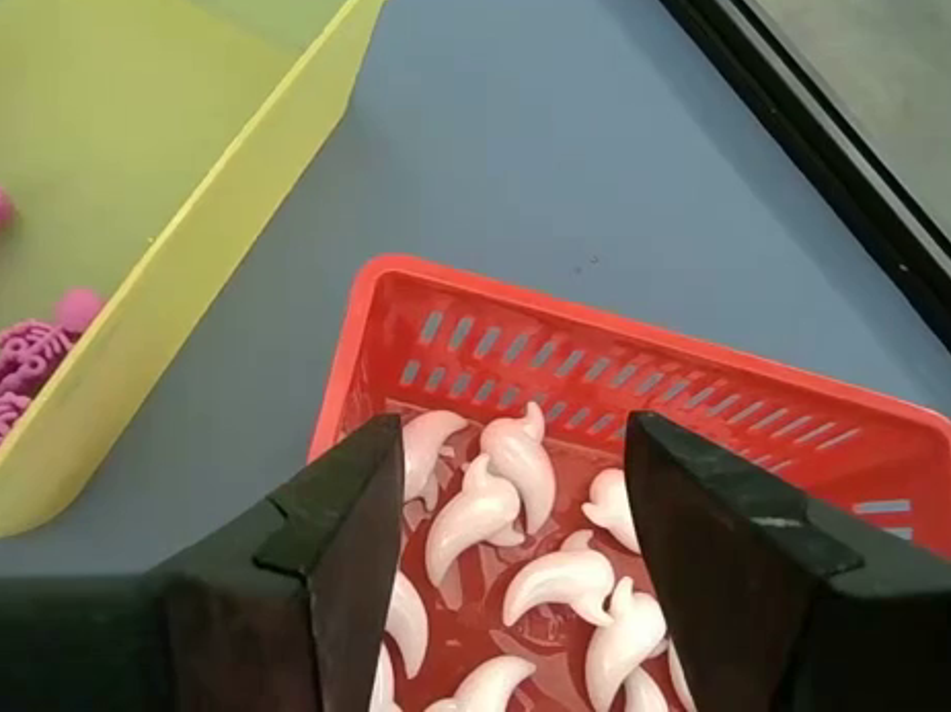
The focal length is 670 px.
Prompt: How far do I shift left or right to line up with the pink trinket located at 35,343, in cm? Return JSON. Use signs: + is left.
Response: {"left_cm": 11.2}

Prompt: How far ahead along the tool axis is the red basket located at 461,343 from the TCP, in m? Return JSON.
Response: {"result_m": 0.057}

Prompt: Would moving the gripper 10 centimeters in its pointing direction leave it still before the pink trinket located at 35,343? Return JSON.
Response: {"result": false}

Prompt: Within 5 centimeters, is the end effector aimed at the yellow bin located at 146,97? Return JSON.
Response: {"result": false}

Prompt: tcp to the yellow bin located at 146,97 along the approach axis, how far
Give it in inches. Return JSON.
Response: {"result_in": 4.8}

